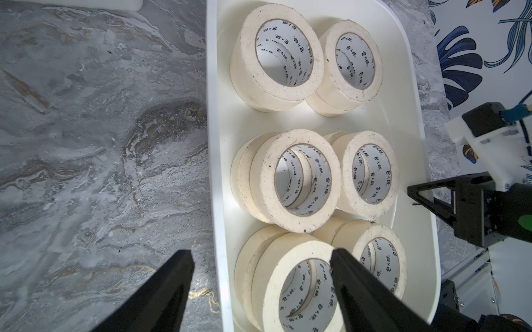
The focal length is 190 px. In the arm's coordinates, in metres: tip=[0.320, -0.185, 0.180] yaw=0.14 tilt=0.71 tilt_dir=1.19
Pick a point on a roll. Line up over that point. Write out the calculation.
Roll: at (268, 184)
Spot straight below the gripper: (228, 227)
Gap right in the image ≈ 0.042 m
Gap up in the image ≈ 0.035 m
Image right, in the arm's axes = (cos(yaw), sin(yaw)) = (cos(0.14), sin(0.14)) = (0.990, 0.140)
Image up, in the arm's axes = (-sin(yaw), cos(yaw)) = (-0.140, 0.990)
Move = gap right · image right + gap up · image up = 0.042 · (0.990, 0.140) + 0.035 · (-0.140, 0.990) = (0.037, 0.041) m
Goal = tip + move = (0.320, -0.185) + (0.037, 0.041) = (0.357, -0.144) m
Length of the move = √(0.037² + 0.041²) = 0.055 m
Lined up before moving (within 0.02 m)? 0.055 ≥ 0.02, so no
